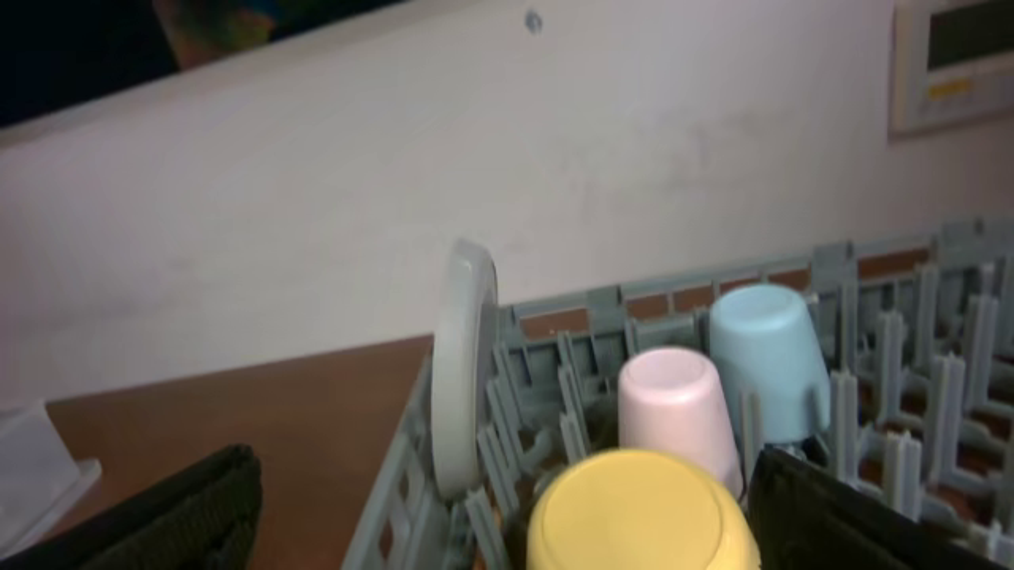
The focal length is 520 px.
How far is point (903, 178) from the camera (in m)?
0.561
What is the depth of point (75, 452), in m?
0.642
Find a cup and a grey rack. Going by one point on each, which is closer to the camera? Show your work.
Cup: pixel (674, 417), depth ≈ 28.6 cm
Grey rack: pixel (895, 377), depth ≈ 34.4 cm
Compare the depths: 28.6 < 34.4
Answer: cup
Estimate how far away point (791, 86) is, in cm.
53.6
